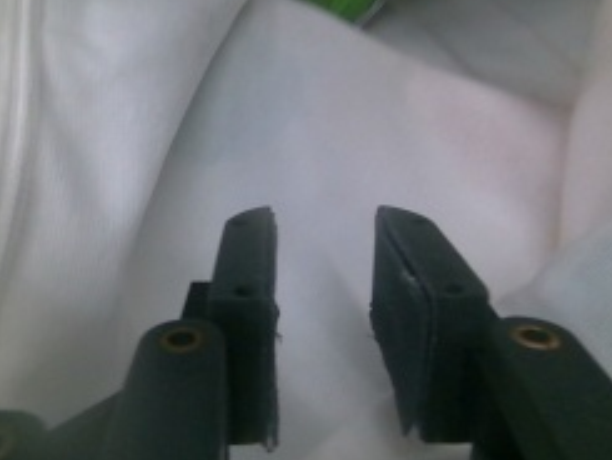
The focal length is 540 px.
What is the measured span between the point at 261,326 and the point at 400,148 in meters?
0.10

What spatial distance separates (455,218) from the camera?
0.501 ft

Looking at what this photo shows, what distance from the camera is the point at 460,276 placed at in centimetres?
7.5

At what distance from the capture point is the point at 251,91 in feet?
0.56

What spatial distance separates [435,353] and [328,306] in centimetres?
7.0

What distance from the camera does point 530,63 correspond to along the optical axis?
0.604 feet

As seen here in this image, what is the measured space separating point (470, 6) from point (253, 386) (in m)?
0.17

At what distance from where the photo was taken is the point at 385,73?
0.567ft

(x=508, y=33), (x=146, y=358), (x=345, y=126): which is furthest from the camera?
(x=508, y=33)

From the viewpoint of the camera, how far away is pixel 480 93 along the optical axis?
0.17 m

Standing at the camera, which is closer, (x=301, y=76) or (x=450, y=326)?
(x=450, y=326)

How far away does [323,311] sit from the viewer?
0.14 meters

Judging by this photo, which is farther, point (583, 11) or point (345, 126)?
point (583, 11)

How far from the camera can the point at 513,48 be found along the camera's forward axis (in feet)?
0.62

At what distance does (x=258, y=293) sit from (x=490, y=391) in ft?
0.10

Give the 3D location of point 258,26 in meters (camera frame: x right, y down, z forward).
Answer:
(-0.016, -0.068, 0.180)

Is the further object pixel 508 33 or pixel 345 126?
pixel 508 33

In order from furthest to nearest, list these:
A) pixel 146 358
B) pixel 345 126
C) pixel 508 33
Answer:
pixel 508 33, pixel 345 126, pixel 146 358

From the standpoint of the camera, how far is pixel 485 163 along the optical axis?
161 mm

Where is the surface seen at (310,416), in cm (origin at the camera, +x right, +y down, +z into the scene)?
(0.1, 4.2, 12.3)

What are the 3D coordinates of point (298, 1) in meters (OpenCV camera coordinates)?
(-0.003, -0.079, 0.187)
